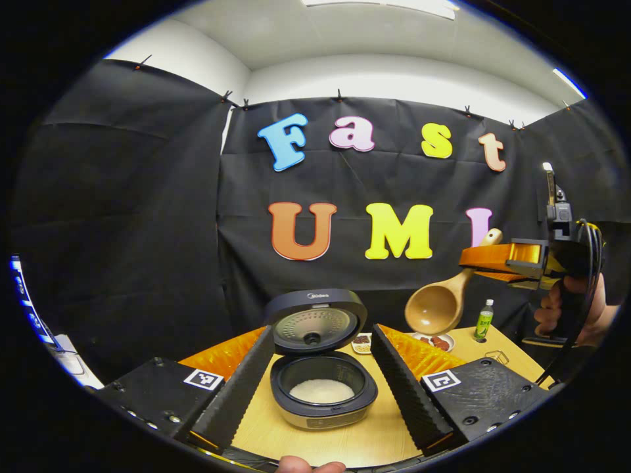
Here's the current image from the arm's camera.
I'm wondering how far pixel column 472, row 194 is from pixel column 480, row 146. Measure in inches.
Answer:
Roughly 13.0 in in a straight line.
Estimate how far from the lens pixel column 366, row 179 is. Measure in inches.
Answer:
Somewhere near 35.7 in.
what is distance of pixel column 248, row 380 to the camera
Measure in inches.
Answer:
Looks like 3.2 in.
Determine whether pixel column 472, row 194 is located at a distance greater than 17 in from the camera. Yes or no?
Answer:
Yes.
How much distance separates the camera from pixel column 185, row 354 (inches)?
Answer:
27.1 in.
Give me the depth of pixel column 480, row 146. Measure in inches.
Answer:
About 29.6 in.
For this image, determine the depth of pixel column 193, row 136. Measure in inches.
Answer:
It's about 29.9 in away.
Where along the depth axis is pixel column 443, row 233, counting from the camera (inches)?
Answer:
About 33.7 in from the camera.
